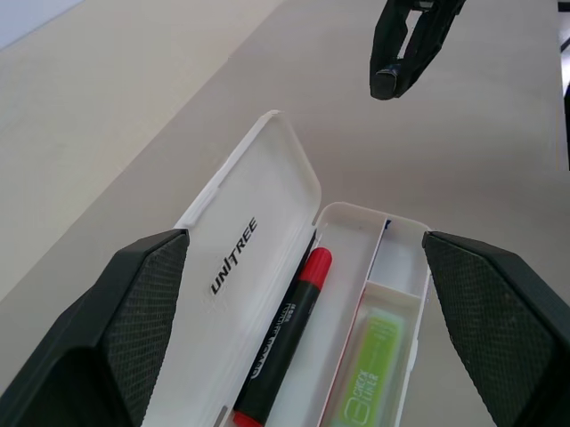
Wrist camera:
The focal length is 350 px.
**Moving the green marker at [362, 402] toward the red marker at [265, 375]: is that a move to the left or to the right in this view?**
left

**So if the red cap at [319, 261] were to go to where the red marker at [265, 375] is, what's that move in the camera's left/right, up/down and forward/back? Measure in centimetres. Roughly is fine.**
4 cm to the left; 6 cm down; 4 cm back

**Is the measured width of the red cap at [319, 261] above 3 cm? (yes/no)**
no

